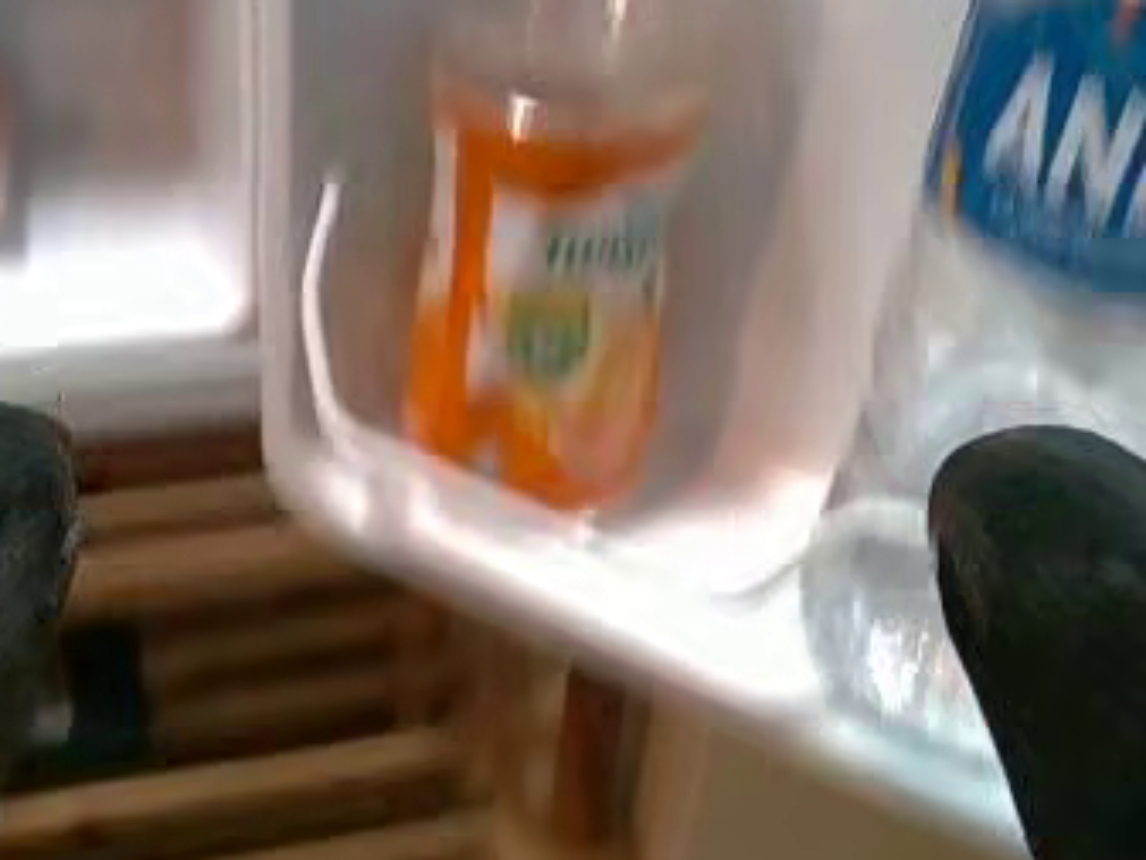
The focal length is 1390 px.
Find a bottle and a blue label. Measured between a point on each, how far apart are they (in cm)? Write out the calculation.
Bottle: at (569, 76), depth ≈ 25.1 cm
Blue label: at (1144, 134), depth ≈ 18.9 cm
Offset across the image ≈ 7.4 cm
Depth offset = 25.1 - 18.9 = 6.2 cm
Total distance = sqrt(offset across the image^2 + depth offset^2) = sqrt(7.4^2 + 6.2^2) = 9.7 cm
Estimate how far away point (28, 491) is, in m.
0.086
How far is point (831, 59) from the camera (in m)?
0.273
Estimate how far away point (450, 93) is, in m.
0.264
